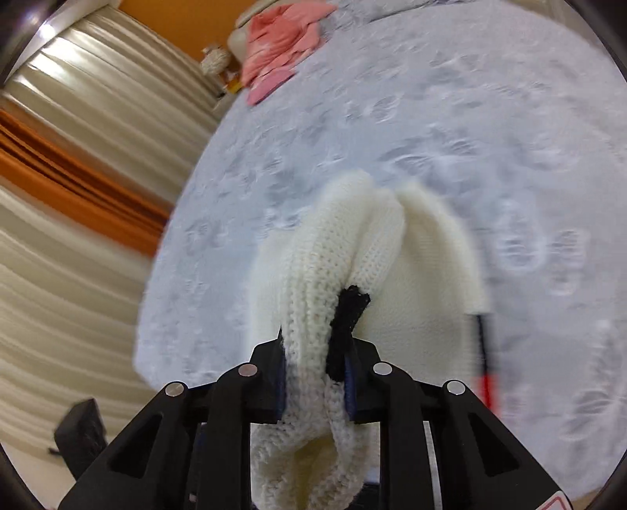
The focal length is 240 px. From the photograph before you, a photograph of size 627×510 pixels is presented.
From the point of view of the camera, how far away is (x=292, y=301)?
96 millimetres

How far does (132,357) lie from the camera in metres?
1.042

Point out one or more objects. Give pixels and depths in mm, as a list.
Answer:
- sweater (313, 314): 94 mm

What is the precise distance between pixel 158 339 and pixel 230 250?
351 mm

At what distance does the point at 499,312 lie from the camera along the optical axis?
174 mm

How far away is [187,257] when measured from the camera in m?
0.580

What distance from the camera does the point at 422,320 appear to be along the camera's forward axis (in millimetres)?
183

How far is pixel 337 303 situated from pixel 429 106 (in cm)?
39.7

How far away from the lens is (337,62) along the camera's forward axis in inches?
24.07

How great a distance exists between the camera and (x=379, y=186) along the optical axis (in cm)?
31.0

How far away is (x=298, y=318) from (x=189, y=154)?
6.297ft

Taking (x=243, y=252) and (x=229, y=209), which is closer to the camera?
(x=243, y=252)

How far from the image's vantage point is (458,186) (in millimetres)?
242

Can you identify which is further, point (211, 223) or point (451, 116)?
point (211, 223)

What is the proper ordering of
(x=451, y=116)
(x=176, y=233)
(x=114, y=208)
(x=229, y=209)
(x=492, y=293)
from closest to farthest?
(x=492, y=293) < (x=451, y=116) < (x=229, y=209) < (x=176, y=233) < (x=114, y=208)

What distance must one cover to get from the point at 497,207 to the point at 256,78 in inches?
54.34

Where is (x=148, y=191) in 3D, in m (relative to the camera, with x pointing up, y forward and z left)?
(0.473, 1.256, 1.086)

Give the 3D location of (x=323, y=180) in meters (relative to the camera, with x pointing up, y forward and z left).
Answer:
(0.137, 0.383, -0.013)
